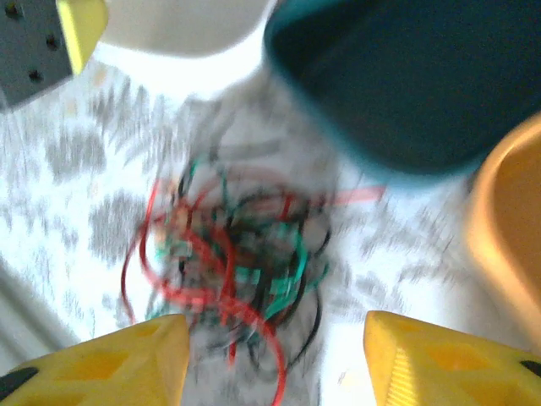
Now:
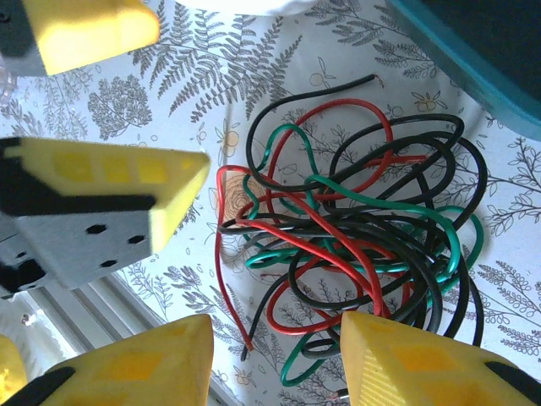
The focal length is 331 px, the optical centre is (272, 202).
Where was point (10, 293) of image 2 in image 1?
moved
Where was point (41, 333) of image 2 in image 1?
out of view
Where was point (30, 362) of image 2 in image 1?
out of view
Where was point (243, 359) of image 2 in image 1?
hidden
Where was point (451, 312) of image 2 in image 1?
[337, 316]
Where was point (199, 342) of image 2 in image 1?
on the gripper
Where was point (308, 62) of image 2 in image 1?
[237, 135]
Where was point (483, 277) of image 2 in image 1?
[357, 286]
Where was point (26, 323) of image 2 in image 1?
out of view
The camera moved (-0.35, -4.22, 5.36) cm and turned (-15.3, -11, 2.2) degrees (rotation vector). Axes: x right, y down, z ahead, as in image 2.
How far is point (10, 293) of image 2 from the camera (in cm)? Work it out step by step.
In image 1: it moved, so can't triangulate
Depth ≈ 11.3 cm
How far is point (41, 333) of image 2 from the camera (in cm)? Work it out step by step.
In image 1: out of view, so can't triangulate
Depth ≈ 30.5 cm
